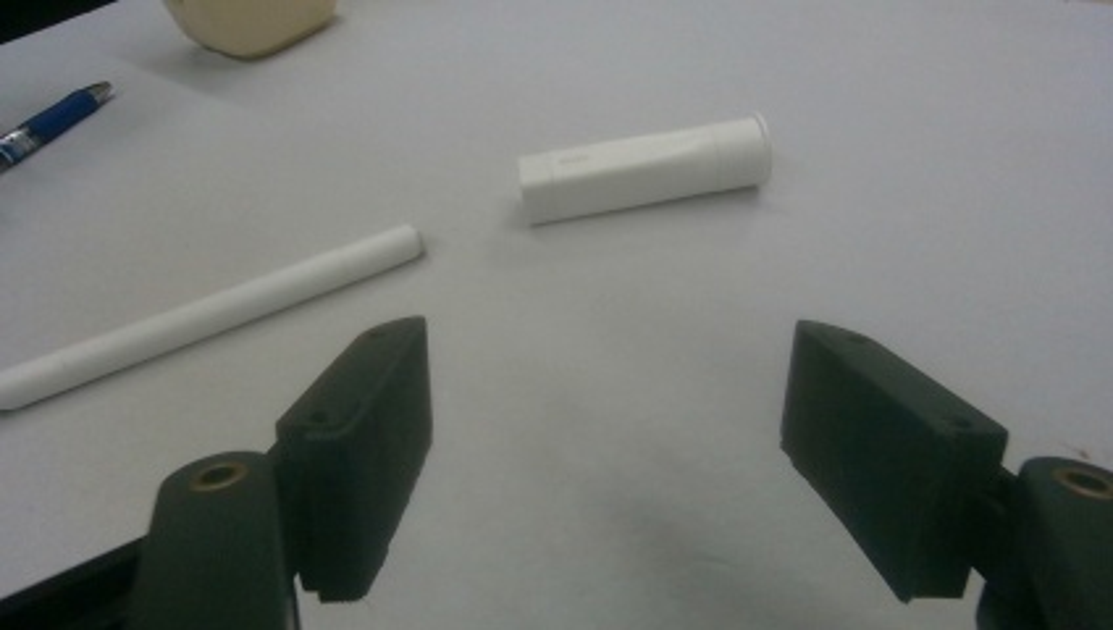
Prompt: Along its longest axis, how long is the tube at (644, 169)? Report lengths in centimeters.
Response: It's 8.8 cm long.

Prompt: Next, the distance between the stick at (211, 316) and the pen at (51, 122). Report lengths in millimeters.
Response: It's about 213 mm.

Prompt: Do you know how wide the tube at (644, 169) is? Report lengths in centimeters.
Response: Somewhere near 2.4 cm.

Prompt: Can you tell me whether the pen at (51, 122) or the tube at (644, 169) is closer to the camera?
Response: The tube is nearer the lens.

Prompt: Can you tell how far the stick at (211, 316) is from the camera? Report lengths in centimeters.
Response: I'd say 19.4 cm.

